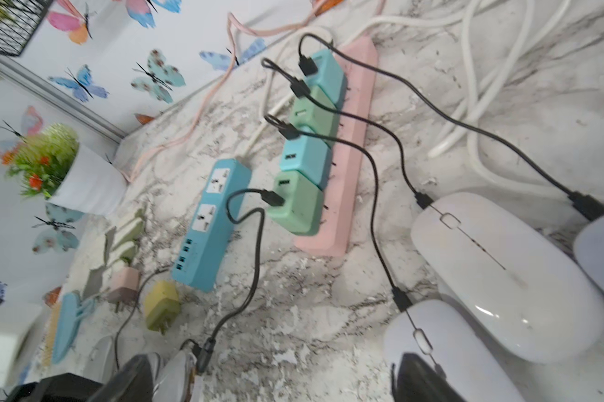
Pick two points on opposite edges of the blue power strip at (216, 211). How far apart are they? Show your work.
True size ≈ 15.5 cm
Edges: (190, 287), (234, 159)
Apparent size = √((234 − 190)² + (287 − 159)²) = 135 px
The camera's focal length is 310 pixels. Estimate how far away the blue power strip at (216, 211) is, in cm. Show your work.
Depth = focal length × true size ÷ apparent size = 310 × 15.5 ÷ 135 = 35.6 cm
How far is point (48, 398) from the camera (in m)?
0.188
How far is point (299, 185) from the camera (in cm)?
25.5
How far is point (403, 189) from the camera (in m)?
0.268
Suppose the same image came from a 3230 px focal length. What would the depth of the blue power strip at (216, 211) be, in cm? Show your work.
Depth = focal length × true size ÷ apparent size = 3230 × 15.5 ÷ 135 = 370.9 cm
